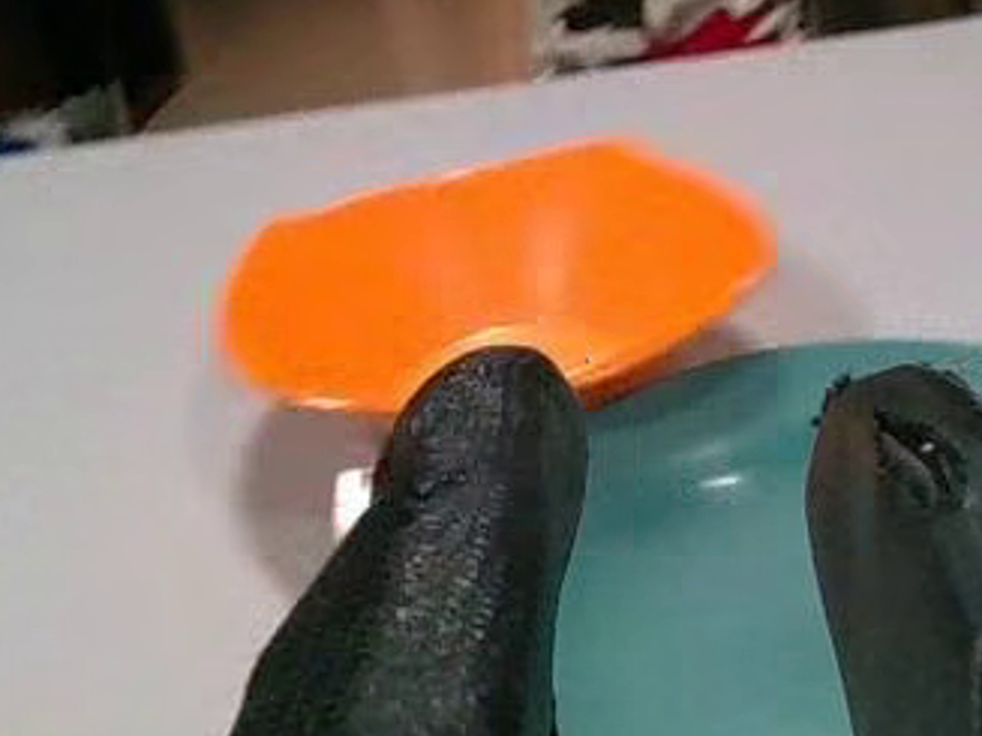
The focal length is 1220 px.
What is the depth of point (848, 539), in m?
0.087
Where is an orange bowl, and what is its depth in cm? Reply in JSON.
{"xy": [602, 253], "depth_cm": 42.5}
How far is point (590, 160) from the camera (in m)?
0.440
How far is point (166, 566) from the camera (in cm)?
36.5
